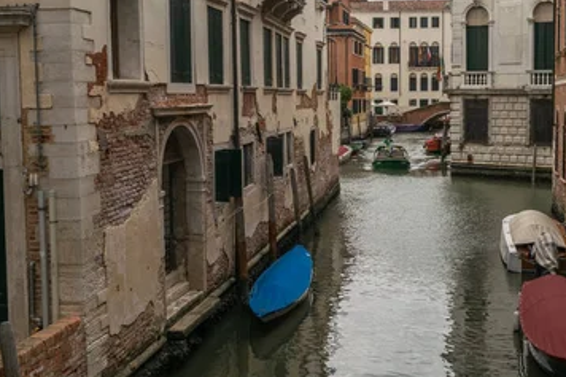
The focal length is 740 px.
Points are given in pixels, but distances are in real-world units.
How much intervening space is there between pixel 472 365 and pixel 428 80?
5522cm

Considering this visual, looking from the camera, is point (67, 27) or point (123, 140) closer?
point (67, 27)

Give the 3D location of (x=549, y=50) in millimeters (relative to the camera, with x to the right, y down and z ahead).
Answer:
(9936, -5153, 26789)

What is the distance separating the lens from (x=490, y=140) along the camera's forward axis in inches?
1111

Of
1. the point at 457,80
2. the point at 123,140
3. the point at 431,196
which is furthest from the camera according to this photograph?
the point at 457,80

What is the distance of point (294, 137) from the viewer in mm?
17273

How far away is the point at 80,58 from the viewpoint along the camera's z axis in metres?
6.77

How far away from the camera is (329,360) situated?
32.6 ft

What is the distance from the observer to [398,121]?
186ft

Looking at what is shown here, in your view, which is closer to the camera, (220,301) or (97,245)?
(97,245)

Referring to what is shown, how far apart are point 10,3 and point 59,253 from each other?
7.49 ft

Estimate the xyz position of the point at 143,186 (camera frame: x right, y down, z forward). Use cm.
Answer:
(-155, -2, 839)

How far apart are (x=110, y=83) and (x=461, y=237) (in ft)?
39.2

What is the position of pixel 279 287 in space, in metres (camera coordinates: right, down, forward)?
(-0.05, 1.49, 11.37)

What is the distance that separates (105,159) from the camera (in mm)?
7420

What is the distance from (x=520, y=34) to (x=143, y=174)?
2233cm

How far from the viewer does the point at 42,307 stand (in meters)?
7.02

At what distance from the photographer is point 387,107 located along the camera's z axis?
59.1 m

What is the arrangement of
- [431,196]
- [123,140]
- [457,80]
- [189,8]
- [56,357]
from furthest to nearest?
[457,80] → [431,196] → [189,8] → [123,140] → [56,357]

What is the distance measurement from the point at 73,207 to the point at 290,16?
9.52m

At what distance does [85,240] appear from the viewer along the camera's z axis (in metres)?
6.93

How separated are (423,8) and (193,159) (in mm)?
54612

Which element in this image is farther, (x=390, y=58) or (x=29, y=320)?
(x=390, y=58)
